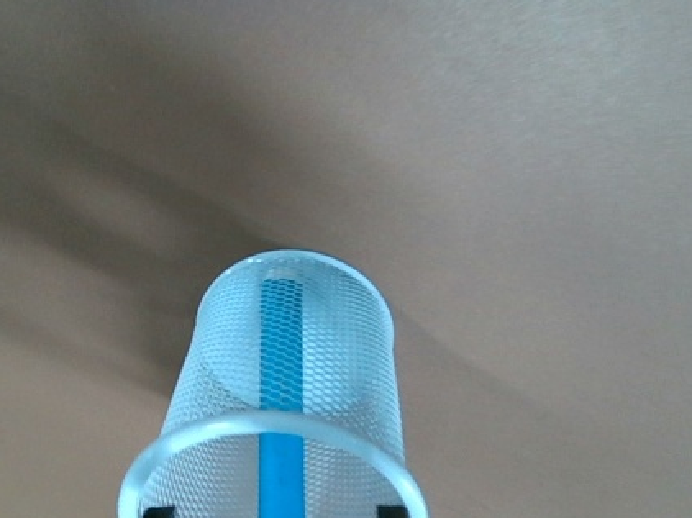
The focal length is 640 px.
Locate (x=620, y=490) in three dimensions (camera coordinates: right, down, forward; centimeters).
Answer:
(13.1, 11.1, 29.9)

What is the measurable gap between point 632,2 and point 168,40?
0.475 ft

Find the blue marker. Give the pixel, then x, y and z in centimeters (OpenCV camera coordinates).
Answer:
(277, 469), at (-2.2, 6.9, 20.3)

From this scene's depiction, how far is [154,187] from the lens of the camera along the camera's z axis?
0.230 meters

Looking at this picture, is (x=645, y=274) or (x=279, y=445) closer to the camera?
(x=279, y=445)

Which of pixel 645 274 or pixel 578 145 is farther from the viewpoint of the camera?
pixel 645 274

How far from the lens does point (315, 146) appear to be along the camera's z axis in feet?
0.732

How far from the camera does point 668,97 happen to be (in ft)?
0.706

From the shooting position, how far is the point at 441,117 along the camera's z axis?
0.218 m

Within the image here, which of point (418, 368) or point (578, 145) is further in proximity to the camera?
point (418, 368)

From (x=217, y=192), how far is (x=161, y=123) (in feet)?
0.100

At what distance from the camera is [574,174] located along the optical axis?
0.746ft

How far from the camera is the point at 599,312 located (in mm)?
254

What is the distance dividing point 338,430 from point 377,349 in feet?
0.185

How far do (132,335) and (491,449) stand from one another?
0.551 feet

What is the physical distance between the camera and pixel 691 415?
278mm

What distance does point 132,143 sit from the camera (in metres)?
0.223

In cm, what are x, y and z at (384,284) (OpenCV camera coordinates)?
(1.5, 1.0, 24.8)

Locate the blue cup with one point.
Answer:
(282, 435)
